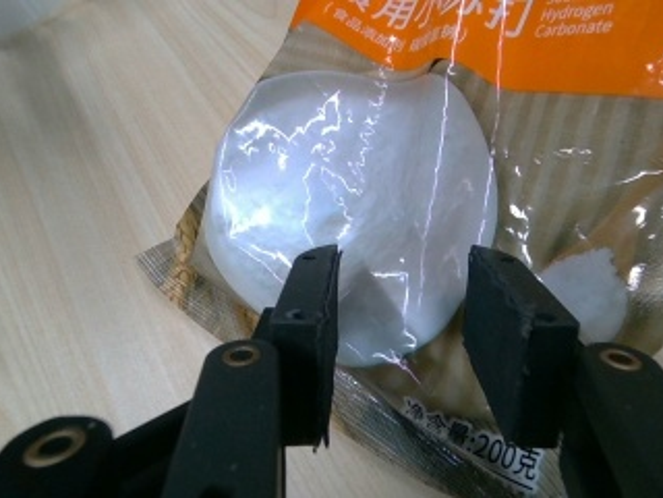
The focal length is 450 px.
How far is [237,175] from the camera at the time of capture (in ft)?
0.353

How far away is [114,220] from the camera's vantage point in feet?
0.586

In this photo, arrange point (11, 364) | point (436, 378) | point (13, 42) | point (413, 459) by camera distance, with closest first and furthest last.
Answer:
point (436, 378) → point (413, 459) → point (11, 364) → point (13, 42)

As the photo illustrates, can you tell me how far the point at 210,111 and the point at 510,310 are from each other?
0.531 ft

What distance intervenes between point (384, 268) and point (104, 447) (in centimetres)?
6.3

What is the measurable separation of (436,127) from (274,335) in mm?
70

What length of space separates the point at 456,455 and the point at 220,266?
0.234ft

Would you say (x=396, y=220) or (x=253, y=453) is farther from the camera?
(x=396, y=220)

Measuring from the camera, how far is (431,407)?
4.01 inches

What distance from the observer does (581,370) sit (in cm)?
6.4

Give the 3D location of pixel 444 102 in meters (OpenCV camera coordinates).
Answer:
(0.031, -0.040, 0.120)

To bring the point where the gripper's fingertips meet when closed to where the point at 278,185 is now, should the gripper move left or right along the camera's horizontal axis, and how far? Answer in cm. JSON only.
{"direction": "left", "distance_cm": 2.8}

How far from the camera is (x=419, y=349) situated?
0.101 m

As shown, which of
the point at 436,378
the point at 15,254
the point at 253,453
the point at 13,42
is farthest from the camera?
the point at 13,42

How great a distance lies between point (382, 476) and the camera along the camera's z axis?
123mm

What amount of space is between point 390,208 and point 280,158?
2.9 centimetres

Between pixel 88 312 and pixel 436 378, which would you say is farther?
pixel 88 312

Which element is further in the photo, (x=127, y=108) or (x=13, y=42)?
(x=13, y=42)

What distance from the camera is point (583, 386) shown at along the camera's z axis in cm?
6.2

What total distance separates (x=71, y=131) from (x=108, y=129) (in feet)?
0.060

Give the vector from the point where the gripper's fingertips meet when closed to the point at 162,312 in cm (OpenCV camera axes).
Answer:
(-7.3, 1.5, 4.6)

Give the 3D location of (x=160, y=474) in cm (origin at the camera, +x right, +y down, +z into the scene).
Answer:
(-2.3, 3.1, 6.3)

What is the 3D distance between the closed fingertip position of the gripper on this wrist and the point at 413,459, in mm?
51

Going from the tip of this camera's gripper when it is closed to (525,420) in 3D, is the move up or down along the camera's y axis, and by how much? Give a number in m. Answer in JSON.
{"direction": "down", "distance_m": 0.021}

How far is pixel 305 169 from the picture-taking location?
4.30 inches

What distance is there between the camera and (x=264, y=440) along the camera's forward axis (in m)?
0.052

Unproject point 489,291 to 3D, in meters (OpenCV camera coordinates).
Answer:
(0.030, 0.008, 0.083)
